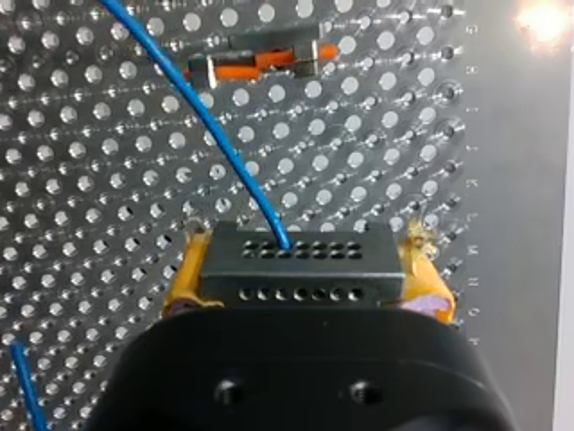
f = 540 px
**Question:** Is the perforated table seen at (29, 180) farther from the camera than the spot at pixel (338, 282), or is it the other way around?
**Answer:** The perforated table seen at (29, 180)

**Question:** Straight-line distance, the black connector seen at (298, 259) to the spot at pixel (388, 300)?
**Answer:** 0.9 inches

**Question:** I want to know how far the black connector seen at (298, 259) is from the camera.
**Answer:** 4.9 inches

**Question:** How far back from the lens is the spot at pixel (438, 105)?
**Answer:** 11.3 inches

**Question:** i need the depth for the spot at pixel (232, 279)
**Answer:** 4.8 inches

